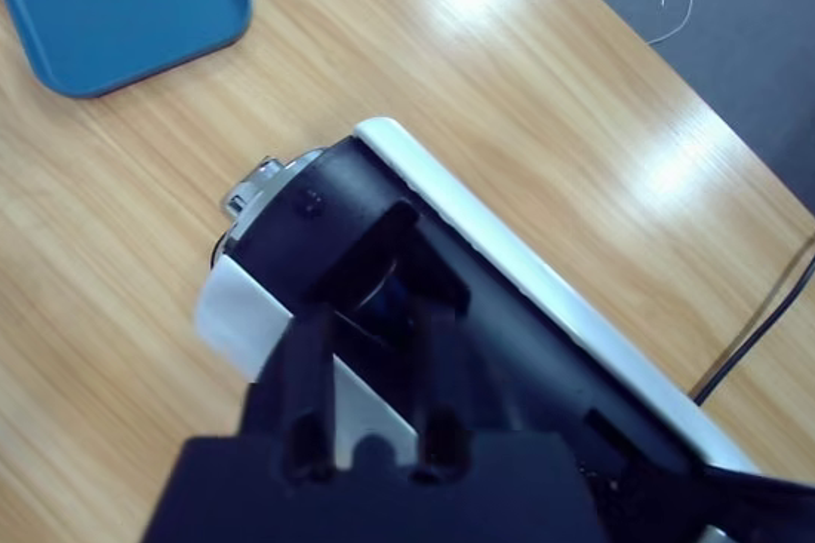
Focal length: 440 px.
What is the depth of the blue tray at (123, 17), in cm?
32.5
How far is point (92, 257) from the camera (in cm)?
32.0
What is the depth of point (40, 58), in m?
0.322
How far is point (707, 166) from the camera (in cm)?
38.0
